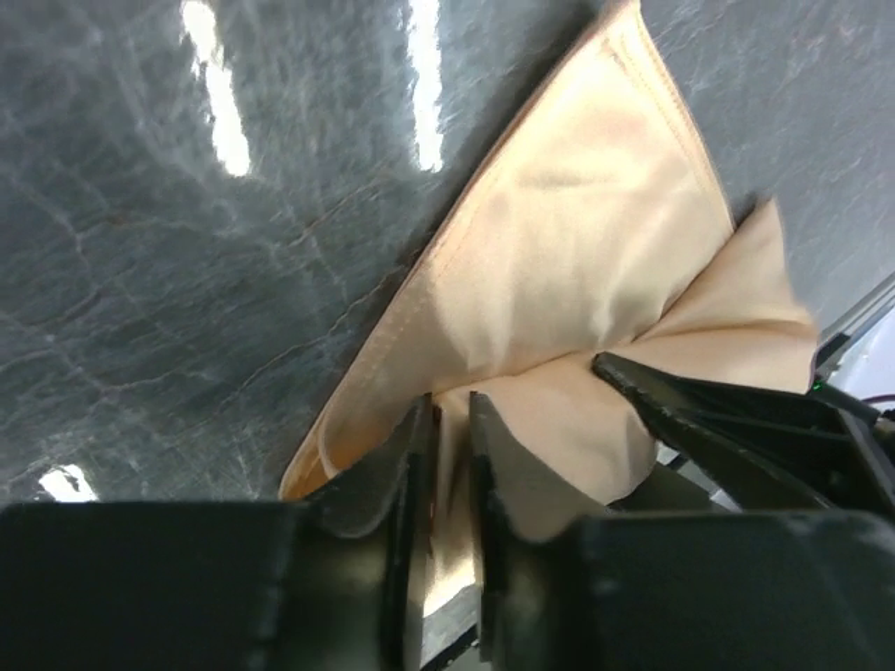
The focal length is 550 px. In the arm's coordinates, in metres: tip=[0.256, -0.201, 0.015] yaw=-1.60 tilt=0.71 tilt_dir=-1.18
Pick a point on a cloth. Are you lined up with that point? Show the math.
Cloth: pixel (589, 241)
Spot straight below the gripper: (449, 406)
Offset right in the picture ≈ 0.061 m
Offset up in the picture ≈ 0.029 m
Picture right, in the arm's axes = (cos(yaw), sin(yaw)) = (cos(-1.60), sin(-1.60)) = (-0.029, -1.000)
Picture up, in the arm's axes = (-sin(yaw), cos(yaw)) = (1.000, -0.029)
Move = offset right * picture right + offset up * picture up = 0.061 * (-0.029, -1.000) + 0.029 * (1.000, -0.029) = (0.027, -0.062) m
New position = tip + move = (0.256, -0.201) + (0.027, -0.062) = (0.283, -0.263) m
Distance to move = sqrt(0.027^2 + (-0.062)^2) = 0.068 m
Lined up (within 0.02 m)? 0.068 >= 0.02, so no
